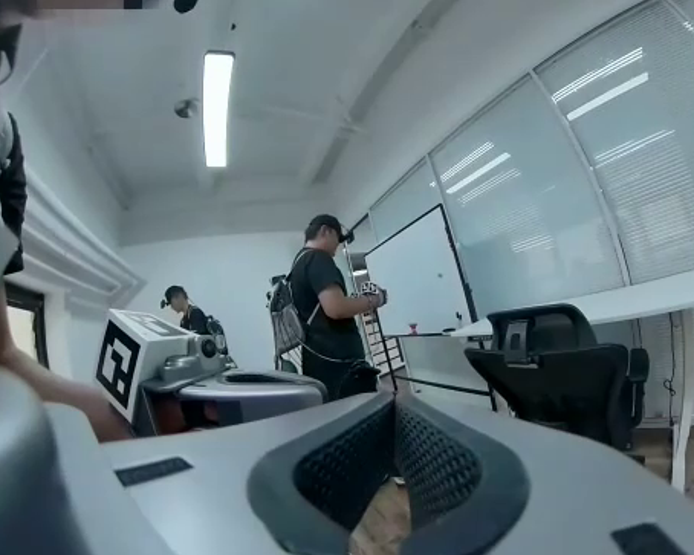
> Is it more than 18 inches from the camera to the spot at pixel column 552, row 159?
Yes.
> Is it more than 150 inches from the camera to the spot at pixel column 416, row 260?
No.
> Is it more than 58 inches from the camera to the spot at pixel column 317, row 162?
Yes.
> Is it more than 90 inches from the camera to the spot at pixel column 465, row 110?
No.
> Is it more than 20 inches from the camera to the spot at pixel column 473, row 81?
Yes.
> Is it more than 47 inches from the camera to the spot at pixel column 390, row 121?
Yes.
